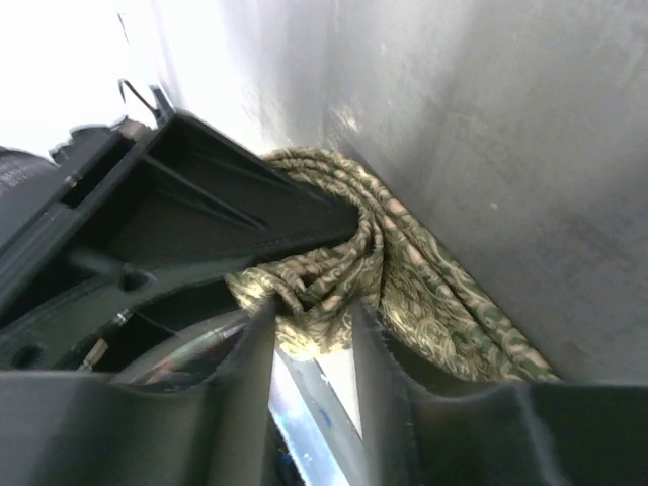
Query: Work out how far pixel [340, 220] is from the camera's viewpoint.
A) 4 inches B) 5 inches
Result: B
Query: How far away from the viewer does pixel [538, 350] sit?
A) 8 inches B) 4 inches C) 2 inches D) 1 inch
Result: B
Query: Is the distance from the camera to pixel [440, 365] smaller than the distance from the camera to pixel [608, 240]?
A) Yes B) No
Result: B
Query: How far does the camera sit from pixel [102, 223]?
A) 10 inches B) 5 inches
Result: B
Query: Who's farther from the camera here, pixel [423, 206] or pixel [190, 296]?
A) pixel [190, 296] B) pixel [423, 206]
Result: A
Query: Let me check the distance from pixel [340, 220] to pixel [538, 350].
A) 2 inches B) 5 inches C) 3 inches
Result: C
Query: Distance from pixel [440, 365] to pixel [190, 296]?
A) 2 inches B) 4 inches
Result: B
